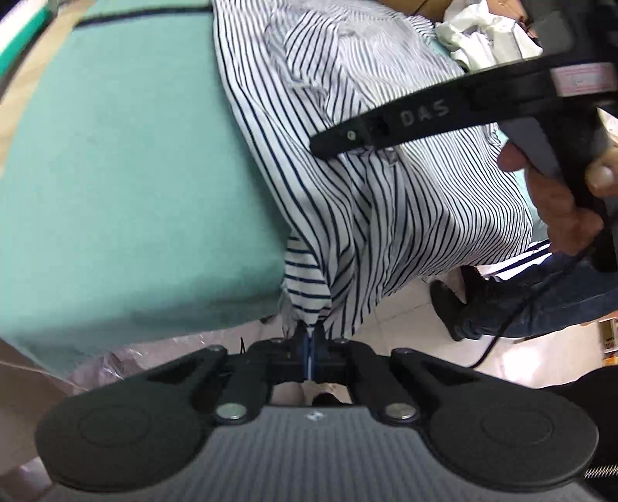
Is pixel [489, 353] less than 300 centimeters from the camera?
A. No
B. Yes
B

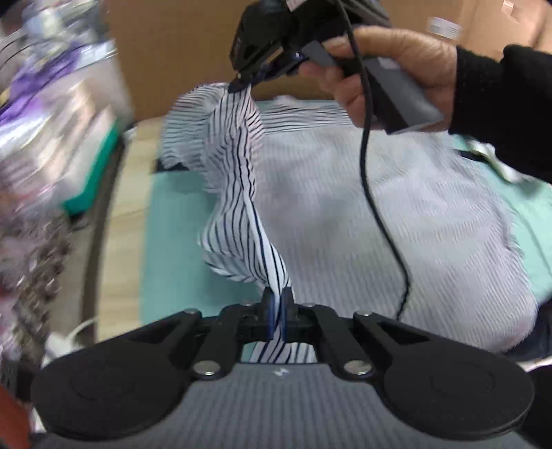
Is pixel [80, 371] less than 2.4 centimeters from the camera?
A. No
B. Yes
A

